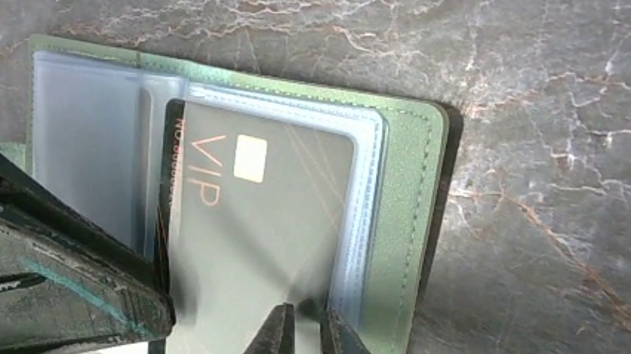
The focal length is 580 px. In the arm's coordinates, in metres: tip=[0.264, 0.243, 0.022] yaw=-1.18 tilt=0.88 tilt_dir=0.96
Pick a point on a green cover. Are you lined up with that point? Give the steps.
Green cover: pixel (416, 123)
Spot straight below the gripper: (330, 308)
Gap right in the picture ≈ 0.026 m
Gap up in the picture ≈ 0.049 m
Picture right, in the arm's axes = (cos(yaw), sin(yaw)) = (cos(-1.18), sin(-1.18)) = (0.381, -0.925)
Picture up, in the arm's axes = (-sin(yaw), cos(yaw)) = (0.925, 0.381)
Move = gap right * picture right + gap up * picture up = 0.026 * (0.381, -0.925) + 0.049 * (0.925, 0.381) = (0.055, -0.005) m
Goal = tip + move = (0.264, 0.243) + (0.055, -0.005) = (0.319, 0.238) m
Length of the move = sqrt(0.055^2 + (-0.005)^2) = 0.055 m
Lined up (within 0.02 m)? 0.055 >= 0.02, so no
